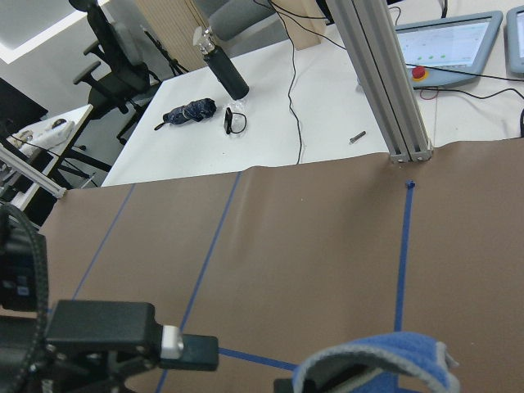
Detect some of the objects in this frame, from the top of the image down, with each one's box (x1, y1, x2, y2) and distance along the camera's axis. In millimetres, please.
- black office chair: [69, 0, 160, 144]; 2831 mm
- tablet device: [395, 11, 503, 87]; 875 mm
- black water bottle: [193, 27, 249, 100]; 1198 mm

